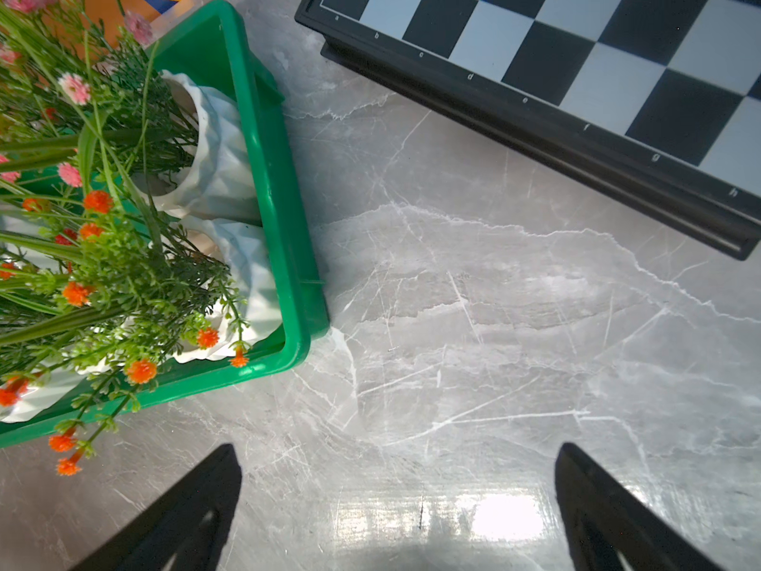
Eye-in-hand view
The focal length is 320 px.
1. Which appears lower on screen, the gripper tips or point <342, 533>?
point <342, 533>
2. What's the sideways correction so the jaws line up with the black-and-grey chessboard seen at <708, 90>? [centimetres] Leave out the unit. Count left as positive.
-14.9
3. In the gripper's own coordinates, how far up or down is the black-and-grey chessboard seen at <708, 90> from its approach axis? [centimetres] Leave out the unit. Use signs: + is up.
9.5
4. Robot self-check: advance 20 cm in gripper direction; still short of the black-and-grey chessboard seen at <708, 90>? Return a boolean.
false
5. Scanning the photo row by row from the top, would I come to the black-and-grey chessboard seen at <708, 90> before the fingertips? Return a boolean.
true
